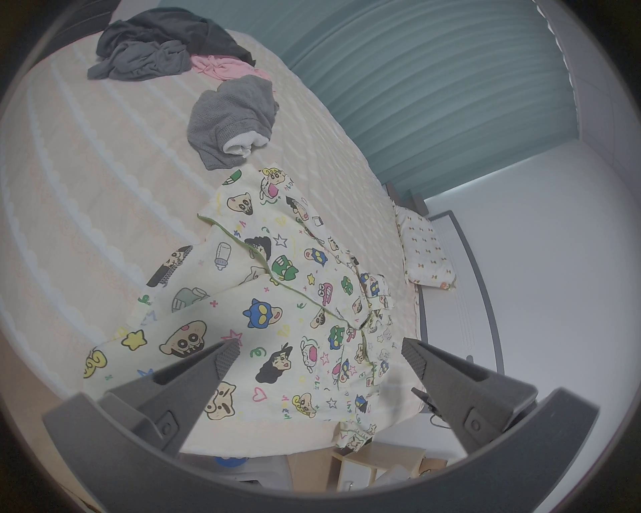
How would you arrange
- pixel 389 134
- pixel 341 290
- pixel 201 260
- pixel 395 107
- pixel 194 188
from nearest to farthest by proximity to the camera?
pixel 201 260 < pixel 194 188 < pixel 341 290 < pixel 395 107 < pixel 389 134

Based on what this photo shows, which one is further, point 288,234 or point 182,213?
point 288,234

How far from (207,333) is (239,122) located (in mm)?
302

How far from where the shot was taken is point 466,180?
52.37 inches

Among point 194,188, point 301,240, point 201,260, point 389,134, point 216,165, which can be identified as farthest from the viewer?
point 389,134

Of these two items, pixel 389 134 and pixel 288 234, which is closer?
pixel 288 234

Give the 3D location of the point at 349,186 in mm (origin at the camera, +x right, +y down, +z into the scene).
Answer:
(123, -285, 675)

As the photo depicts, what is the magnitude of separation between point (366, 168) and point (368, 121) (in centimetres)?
50.9

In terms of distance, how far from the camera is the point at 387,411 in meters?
0.40

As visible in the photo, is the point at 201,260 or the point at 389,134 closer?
the point at 201,260

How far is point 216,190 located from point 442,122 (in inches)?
67.36

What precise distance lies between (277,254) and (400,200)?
171.7 centimetres

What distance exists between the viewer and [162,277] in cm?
15.0

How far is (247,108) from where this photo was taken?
22.8 cm

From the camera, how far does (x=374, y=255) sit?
0.64m

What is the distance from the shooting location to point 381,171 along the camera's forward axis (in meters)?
1.50

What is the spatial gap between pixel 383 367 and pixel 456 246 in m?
1.19

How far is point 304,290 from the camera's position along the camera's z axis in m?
0.29

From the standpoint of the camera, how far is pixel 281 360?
224 millimetres

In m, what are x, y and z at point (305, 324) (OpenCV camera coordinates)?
(-0.023, 0.115, 0.281)

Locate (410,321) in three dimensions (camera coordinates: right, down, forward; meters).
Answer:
(0.459, 0.328, 0.782)

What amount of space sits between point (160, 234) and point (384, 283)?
55.2 centimetres

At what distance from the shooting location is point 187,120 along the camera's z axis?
21.0 cm
